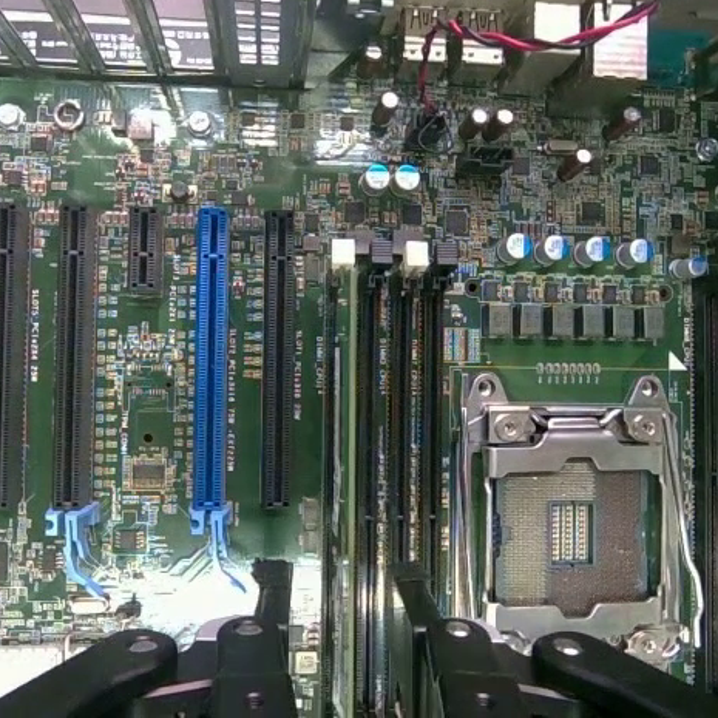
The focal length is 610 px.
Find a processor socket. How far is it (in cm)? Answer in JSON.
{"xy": [568, 510], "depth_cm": 19.8}
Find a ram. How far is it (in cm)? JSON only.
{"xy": [345, 442], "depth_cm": 19.3}
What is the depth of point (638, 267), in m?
0.21
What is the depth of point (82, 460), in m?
0.19
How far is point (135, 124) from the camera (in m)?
0.19
